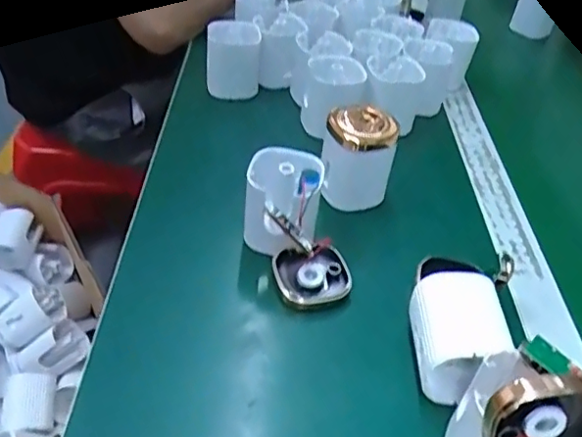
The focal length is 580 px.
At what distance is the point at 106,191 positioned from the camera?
101.0cm

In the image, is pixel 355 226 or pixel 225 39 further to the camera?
pixel 225 39

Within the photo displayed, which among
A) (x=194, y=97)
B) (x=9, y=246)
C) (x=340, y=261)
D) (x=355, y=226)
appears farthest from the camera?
(x=9, y=246)

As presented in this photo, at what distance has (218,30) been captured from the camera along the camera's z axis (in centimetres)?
58.4

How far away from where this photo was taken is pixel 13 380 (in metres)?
0.67

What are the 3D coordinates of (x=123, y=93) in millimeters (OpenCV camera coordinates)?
(-251, -188, 866)

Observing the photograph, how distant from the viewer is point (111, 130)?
0.83 meters

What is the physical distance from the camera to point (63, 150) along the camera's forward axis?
90.4 centimetres

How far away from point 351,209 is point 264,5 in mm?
305

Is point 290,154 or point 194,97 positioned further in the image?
point 194,97

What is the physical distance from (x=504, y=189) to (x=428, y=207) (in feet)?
0.29

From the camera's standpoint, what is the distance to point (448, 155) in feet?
1.87

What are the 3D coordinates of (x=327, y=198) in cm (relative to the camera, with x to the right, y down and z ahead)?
(3.1, -1.7, 48.0)

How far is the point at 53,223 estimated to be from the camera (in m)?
0.77

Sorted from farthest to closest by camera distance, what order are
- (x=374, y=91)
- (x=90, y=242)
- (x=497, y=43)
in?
(x=90, y=242)
(x=497, y=43)
(x=374, y=91)

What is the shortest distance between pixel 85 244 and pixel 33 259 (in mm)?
498

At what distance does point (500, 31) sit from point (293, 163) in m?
0.57

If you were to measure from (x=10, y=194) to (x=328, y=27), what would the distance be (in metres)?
0.46

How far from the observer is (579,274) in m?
0.47

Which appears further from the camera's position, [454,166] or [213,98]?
[213,98]

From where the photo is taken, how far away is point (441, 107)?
2.065 ft

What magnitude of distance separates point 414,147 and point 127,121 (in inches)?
19.04

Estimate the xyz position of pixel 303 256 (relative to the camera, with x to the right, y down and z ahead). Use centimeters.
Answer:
(0.9, 2.8, 43.4)
